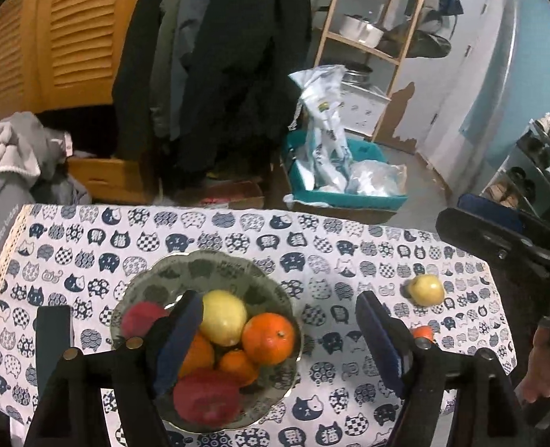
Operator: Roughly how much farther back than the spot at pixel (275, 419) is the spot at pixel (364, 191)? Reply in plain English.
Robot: Depth difference is 40.3 centimetres.
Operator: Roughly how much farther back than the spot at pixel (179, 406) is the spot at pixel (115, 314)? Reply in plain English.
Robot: Depth difference is 7.4 centimetres.
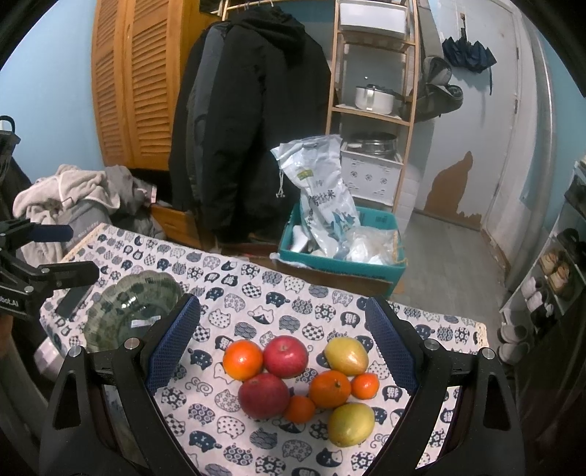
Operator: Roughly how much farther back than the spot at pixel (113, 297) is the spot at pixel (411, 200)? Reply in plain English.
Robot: Depth difference is 60.4 centimetres.
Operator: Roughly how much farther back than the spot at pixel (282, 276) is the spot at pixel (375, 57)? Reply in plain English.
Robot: Depth difference is 22.6 centimetres.
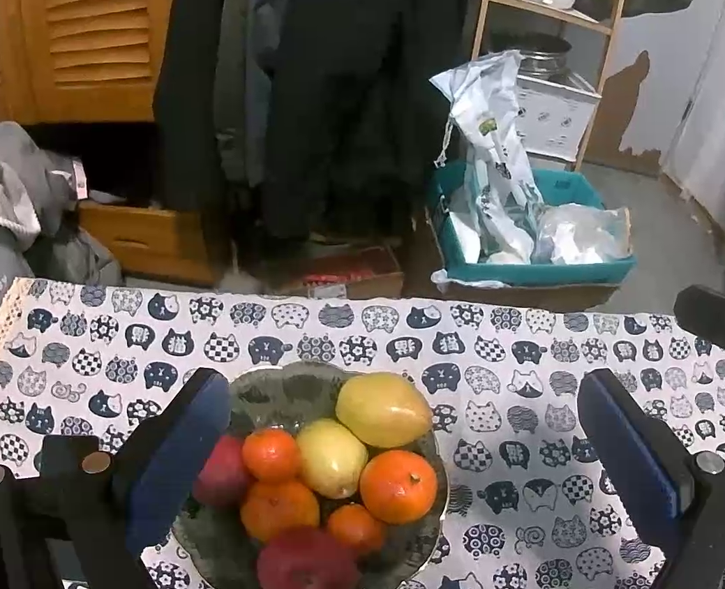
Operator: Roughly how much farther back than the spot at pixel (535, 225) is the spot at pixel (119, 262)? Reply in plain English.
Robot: Depth difference is 22.9 centimetres.
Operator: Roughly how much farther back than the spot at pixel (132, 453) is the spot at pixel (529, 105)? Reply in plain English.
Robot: Depth difference is 66.3 centimetres.
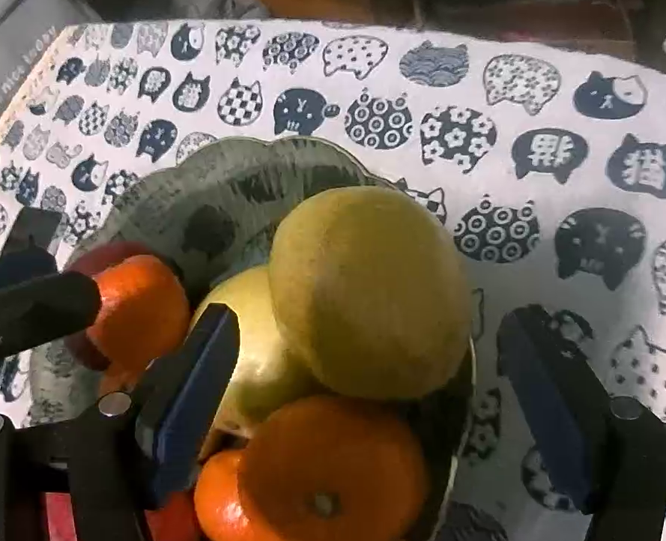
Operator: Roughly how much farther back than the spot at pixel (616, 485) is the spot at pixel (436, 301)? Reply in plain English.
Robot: Depth difference is 7.0 centimetres.
